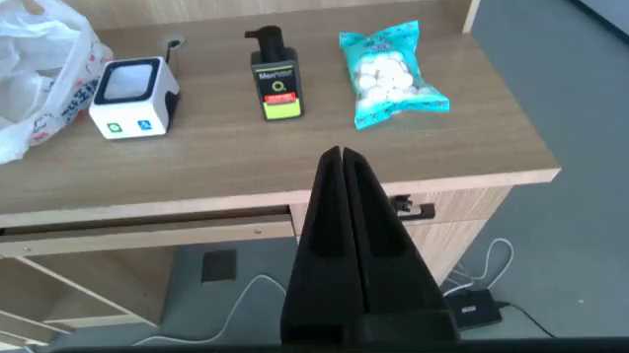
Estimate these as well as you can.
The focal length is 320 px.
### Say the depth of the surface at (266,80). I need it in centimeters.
Close to 43 cm.

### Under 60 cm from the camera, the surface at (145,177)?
yes

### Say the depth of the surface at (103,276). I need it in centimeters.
It's roughly 82 cm from the lens.

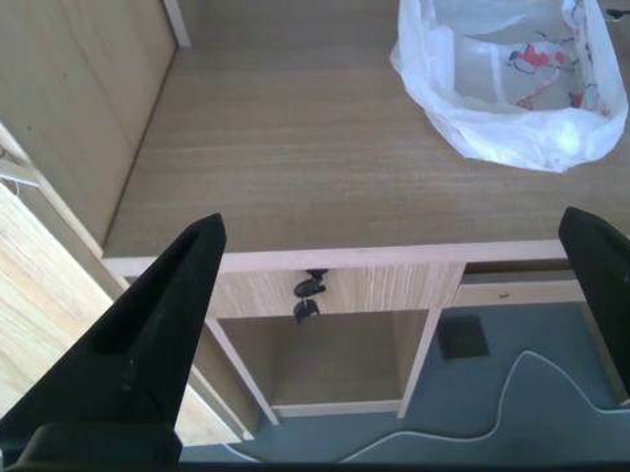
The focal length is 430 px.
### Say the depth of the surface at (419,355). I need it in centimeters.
Close to 64 cm.

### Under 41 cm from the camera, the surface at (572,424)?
no

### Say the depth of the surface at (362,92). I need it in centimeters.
It's roughly 49 cm from the lens.

